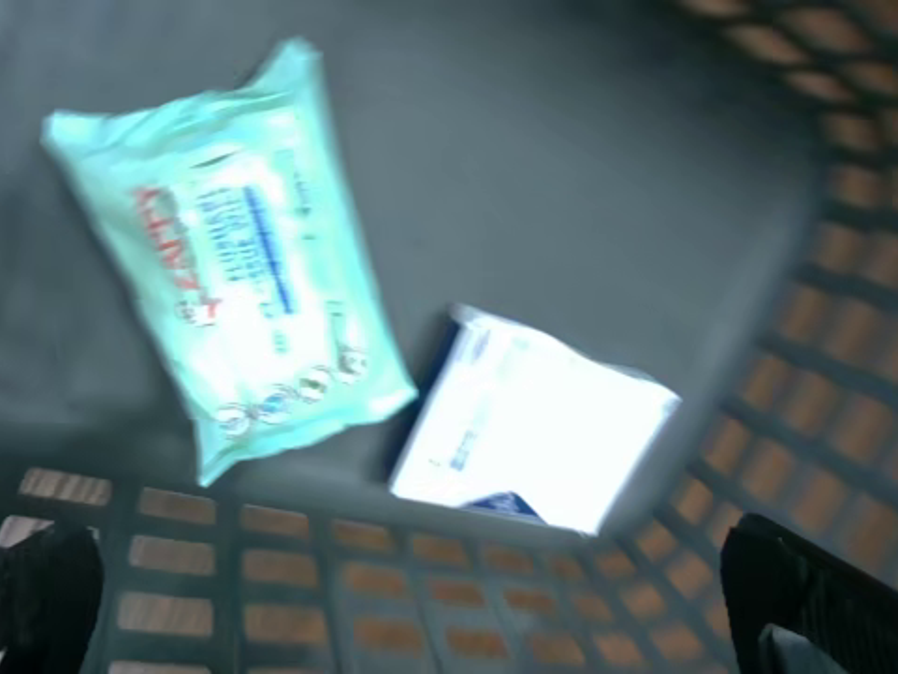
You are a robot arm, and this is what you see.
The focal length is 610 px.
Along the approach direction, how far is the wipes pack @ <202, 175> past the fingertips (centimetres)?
11.3 centimetres along the approach axis.
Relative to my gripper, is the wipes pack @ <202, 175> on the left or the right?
Left, that's it.
